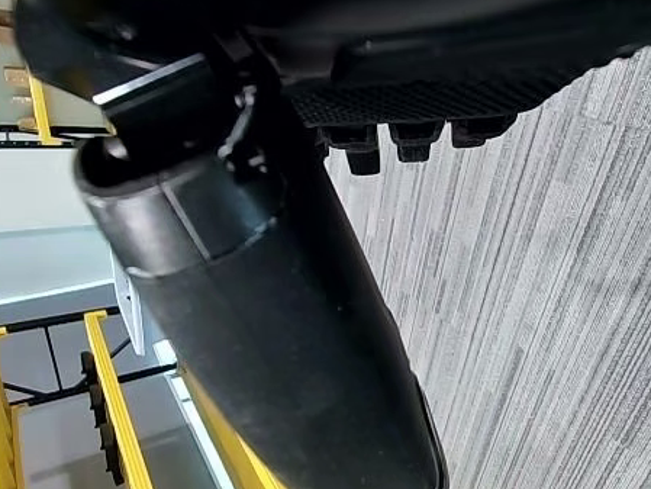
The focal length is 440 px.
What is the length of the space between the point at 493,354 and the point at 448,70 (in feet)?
2.902

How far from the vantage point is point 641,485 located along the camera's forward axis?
61.0 centimetres

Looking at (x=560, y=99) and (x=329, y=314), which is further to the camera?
(x=560, y=99)

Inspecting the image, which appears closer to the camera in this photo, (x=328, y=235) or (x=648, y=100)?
(x=328, y=235)

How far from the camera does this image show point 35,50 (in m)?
0.059

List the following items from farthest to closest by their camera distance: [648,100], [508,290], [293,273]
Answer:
[508,290], [648,100], [293,273]

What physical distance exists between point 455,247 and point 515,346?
0.782 ft

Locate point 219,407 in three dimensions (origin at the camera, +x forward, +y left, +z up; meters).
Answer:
(0.078, 0.018, -0.029)

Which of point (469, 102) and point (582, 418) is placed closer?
point (469, 102)

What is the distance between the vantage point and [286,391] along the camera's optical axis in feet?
0.239

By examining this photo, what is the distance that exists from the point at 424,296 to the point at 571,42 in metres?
1.007

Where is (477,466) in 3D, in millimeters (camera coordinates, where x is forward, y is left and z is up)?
(909, -339, -493)

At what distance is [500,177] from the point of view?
791mm

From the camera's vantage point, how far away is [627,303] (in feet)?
2.003

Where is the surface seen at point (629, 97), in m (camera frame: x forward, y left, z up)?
(0.584, -0.423, 0.204)

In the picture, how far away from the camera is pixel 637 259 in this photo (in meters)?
0.593

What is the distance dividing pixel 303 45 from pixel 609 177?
705mm

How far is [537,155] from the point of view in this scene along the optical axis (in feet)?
2.365

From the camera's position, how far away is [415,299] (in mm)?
1055

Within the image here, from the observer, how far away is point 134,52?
0.058 meters

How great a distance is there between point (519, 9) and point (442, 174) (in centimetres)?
92.2

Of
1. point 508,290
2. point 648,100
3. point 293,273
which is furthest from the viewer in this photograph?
point 508,290

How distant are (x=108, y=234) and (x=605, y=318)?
75.2cm
